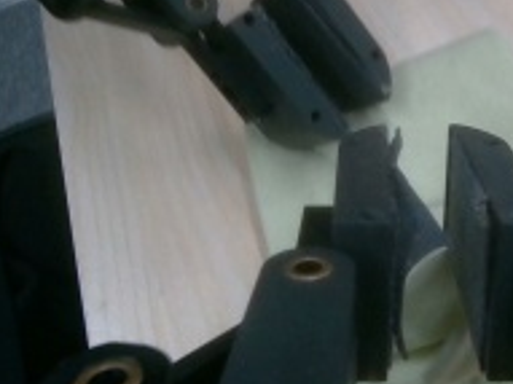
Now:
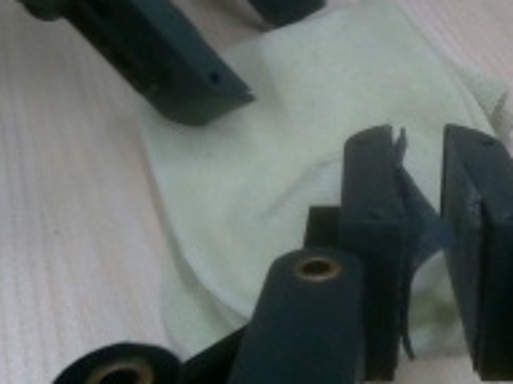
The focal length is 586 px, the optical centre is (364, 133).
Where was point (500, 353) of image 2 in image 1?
on the gripper
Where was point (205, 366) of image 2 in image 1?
on the gripper
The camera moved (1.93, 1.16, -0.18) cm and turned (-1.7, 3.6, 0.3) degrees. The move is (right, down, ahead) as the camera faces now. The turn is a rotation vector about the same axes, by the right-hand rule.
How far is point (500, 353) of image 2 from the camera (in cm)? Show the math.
Same point in image 1: it moves with the camera, so can't triangulate
Depth by eye: about 7.3 cm
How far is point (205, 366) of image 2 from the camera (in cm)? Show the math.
Same point in image 1: it moves with the camera, so can't triangulate
Depth by eye: about 6.0 cm
